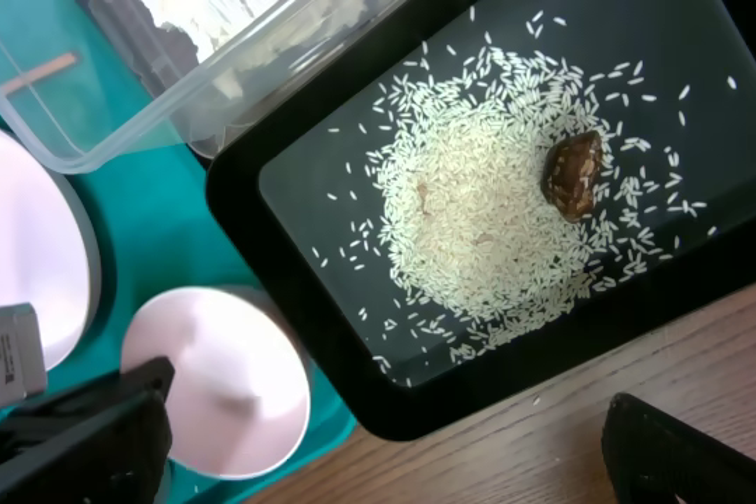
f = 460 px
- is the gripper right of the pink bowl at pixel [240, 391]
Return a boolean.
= true
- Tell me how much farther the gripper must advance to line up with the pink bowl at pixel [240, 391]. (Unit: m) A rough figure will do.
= 0.16
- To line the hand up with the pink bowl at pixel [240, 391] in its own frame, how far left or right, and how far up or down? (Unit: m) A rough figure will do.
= 0.10 left, then 0.14 down
